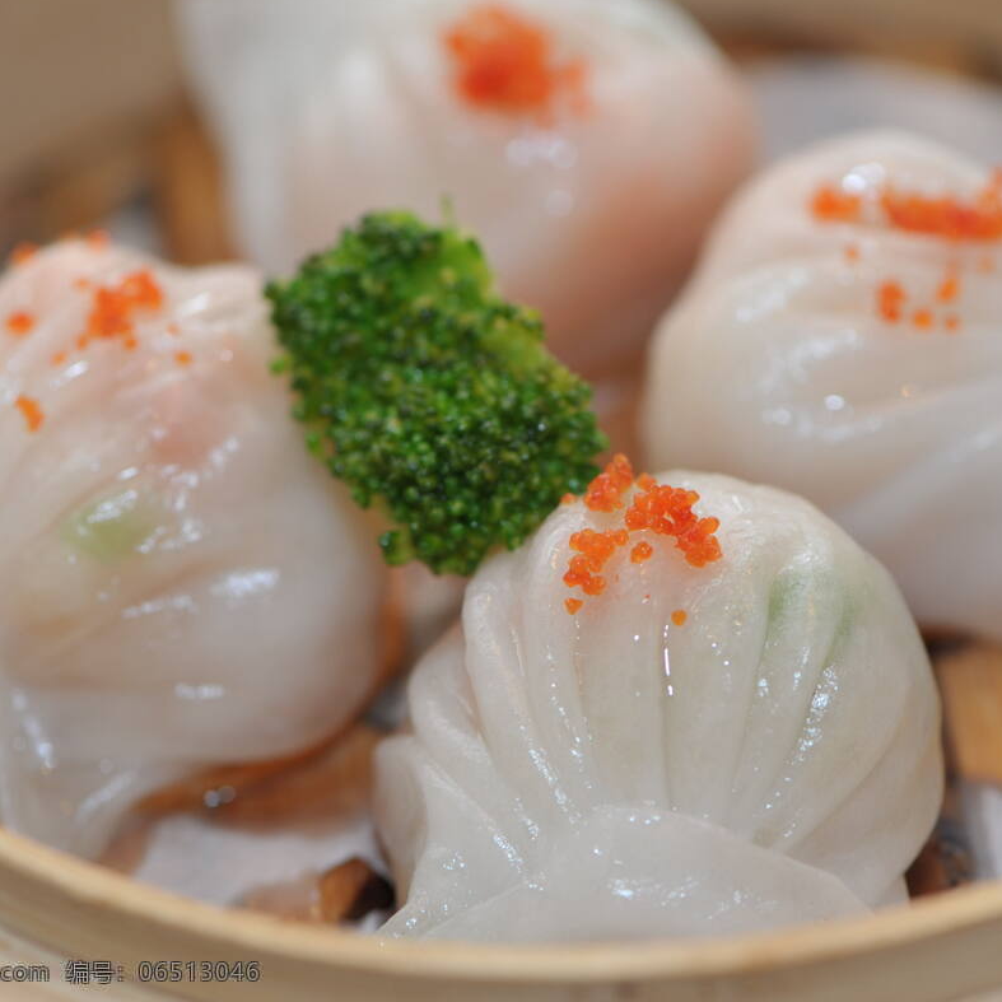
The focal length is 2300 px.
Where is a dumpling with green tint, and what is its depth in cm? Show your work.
Position in the image: (665, 728)
Edges: (381, 825), (917, 642)
Span in pixels = √((917 − 381)² + (825 − 642)²) = 566 px
True span ≈ 4.3 cm
Distance from the camera = focal length × true span ÷ span in pixels = 2300 × 4.3 ÷ 566 = 17.5 cm
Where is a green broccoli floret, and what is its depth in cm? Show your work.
Position in the image: (429, 390)
Edges: (332, 250), (527, 534)
Span in pixels = √((527 − 332)² + (534 − 250)²) = 345 px
True span ≈ 2.8 cm
Distance from the camera = focal length × true span ÷ span in pixels = 2300 × 2.8 ÷ 345 = 18.7 cm
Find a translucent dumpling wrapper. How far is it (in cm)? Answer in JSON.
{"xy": [955, 395], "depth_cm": 20.3}
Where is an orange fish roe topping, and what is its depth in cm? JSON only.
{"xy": [926, 211], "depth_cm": 20.8}
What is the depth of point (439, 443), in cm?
18.4
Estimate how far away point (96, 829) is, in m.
0.194
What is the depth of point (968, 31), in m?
0.263
